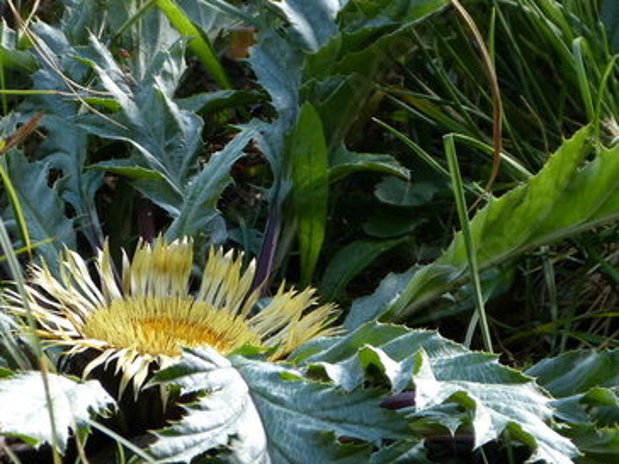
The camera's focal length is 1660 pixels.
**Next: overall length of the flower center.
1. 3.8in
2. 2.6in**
2

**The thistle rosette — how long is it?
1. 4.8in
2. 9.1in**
1

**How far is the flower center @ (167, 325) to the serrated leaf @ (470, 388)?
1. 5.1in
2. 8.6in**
1

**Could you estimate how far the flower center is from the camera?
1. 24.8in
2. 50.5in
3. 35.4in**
1

